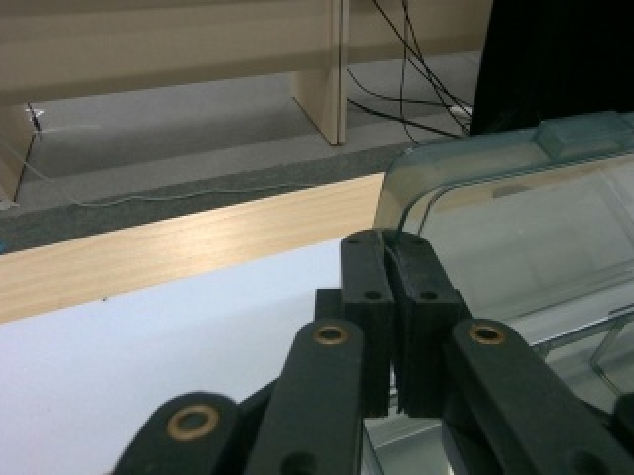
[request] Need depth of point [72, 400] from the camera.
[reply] 0.30 m
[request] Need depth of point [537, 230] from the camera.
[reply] 0.14 m
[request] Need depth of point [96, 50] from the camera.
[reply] 1.24 m
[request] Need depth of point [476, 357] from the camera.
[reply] 0.06 m
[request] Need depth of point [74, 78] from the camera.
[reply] 1.25 m
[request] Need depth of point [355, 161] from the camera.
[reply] 1.62 m
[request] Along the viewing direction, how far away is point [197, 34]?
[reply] 1.33 m
